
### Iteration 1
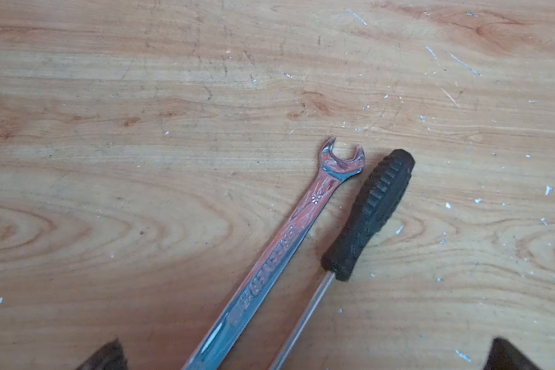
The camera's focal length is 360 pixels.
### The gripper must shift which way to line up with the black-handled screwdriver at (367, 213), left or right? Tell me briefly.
I'm going with right.

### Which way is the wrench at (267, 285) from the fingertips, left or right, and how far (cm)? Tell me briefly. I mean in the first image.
My estimate is 1.4 centimetres to the left.


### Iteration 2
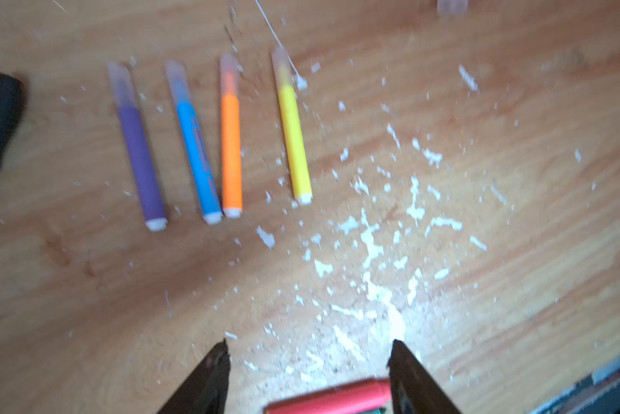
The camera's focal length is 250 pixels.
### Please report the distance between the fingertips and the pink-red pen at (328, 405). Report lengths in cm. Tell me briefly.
Around 14.3 centimetres to the pink-red pen at (328, 405).


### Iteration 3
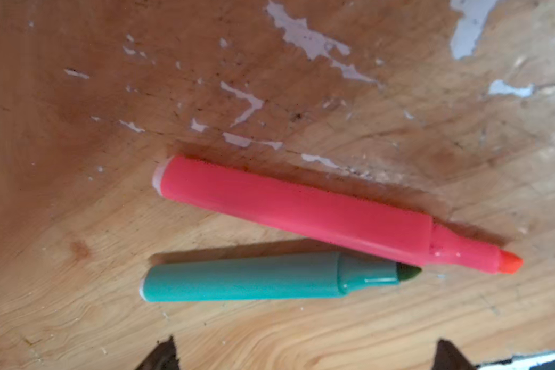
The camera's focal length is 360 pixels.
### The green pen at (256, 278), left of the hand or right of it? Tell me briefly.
From what I can see, left.

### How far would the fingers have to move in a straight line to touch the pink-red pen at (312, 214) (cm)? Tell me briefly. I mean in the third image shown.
The gap is 4.2 centimetres.


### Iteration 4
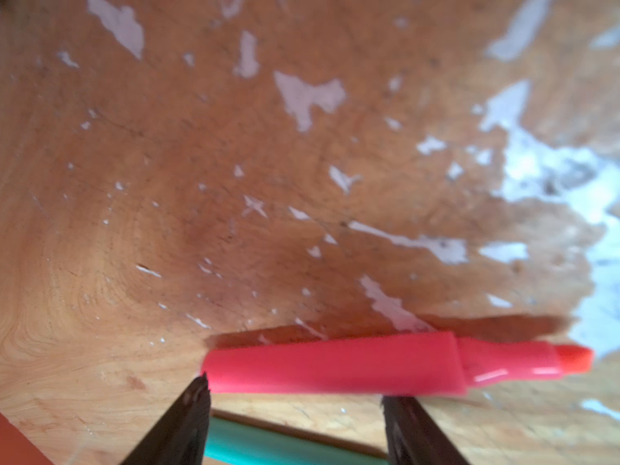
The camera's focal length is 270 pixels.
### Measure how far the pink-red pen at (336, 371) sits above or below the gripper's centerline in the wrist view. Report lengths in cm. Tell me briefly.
Jog 1.2 centimetres up.

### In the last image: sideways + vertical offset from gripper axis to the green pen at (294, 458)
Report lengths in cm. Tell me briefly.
0.1 centimetres to the right and 5.0 centimetres down, roughly.

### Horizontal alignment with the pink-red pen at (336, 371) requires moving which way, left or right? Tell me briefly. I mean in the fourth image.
Right, no doubt.

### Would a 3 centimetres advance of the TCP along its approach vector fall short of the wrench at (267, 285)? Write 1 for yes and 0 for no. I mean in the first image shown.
1

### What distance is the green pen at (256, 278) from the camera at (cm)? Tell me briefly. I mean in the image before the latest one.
Roughly 13.9 centimetres from the viewpoint.

